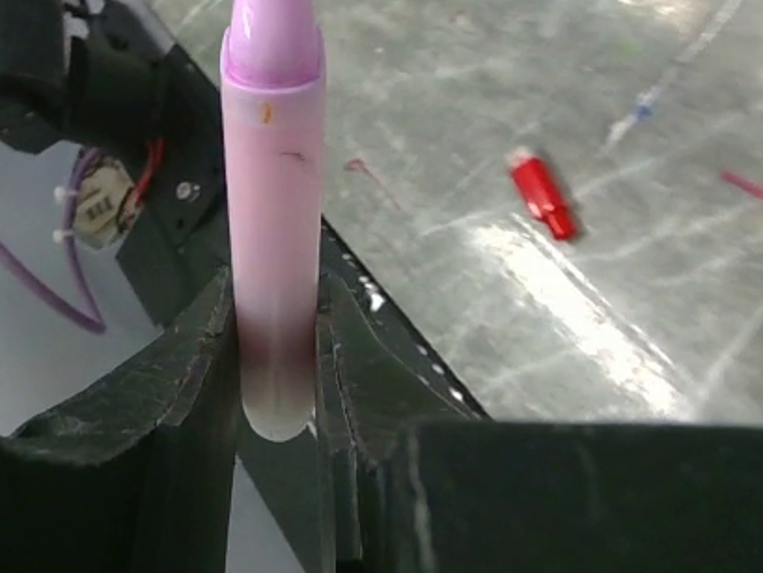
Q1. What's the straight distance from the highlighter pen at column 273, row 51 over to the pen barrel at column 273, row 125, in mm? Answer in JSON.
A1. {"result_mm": 11}

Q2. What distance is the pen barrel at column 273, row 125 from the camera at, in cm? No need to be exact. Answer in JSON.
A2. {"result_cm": 10}

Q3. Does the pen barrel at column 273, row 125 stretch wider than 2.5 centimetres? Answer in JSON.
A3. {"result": false}

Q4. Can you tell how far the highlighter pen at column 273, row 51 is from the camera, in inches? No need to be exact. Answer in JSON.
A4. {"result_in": 4}

